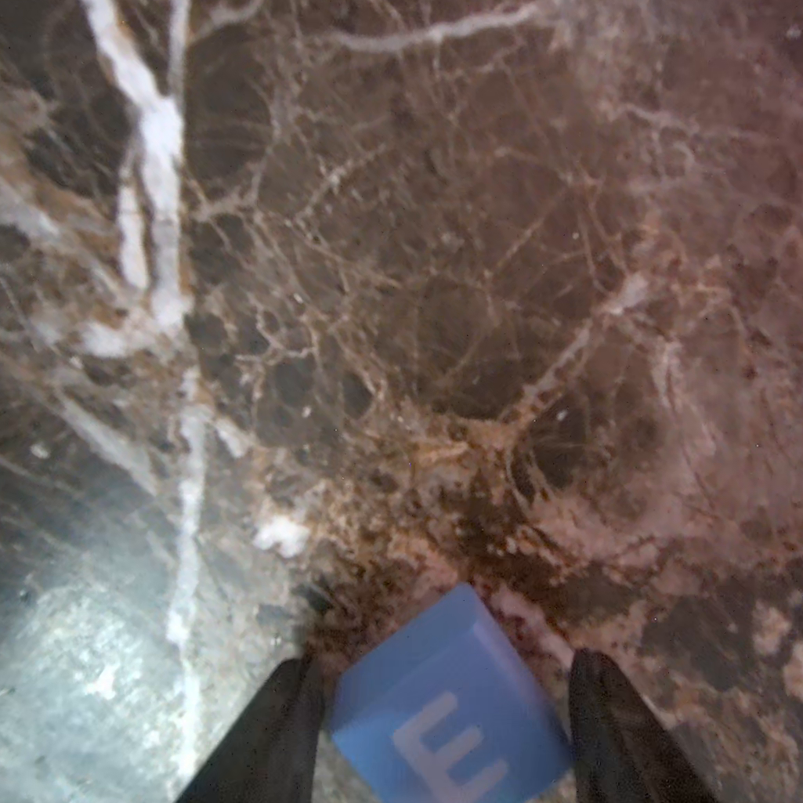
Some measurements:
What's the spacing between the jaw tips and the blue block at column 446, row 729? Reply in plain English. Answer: The blue block at column 446, row 729 lies roughly 10 millimetres from the fingertips.
